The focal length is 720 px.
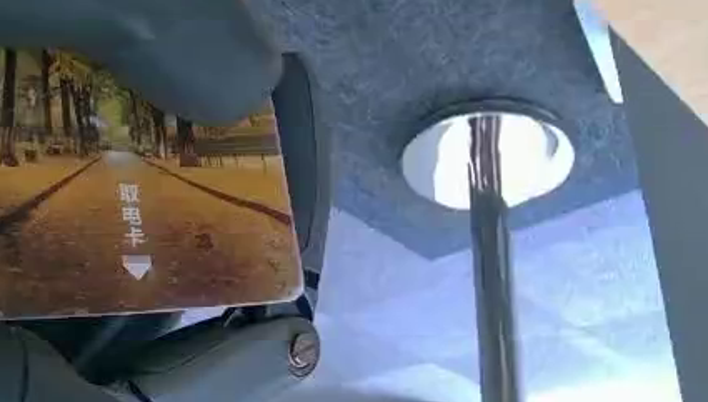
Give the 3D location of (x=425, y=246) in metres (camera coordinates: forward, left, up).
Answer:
(1.852, -0.172, -0.112)

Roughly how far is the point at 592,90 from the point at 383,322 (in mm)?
1098

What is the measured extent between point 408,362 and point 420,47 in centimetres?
146.9

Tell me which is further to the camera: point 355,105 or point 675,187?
point 355,105

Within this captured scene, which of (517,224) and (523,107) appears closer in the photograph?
(523,107)

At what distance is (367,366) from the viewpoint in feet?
8.341

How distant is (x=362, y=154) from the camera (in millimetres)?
1540

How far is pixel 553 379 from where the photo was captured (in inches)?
100.60

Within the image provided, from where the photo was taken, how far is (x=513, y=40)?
4.151 ft

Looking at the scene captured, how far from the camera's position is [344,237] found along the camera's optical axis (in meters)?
1.835

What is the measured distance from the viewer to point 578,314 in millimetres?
2130

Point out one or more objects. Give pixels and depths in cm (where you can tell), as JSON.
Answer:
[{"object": "card", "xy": [117, 206]}, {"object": "chrome post", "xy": [492, 331], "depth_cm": 128.8}]

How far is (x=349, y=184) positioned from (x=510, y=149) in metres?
0.364

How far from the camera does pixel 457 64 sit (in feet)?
4.307

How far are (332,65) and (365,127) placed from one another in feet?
0.619

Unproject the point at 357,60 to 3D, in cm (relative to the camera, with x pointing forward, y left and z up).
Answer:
(130.8, -0.2, 25.2)

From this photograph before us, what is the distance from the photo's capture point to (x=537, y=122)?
1.406 meters

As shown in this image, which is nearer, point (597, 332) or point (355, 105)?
point (355, 105)
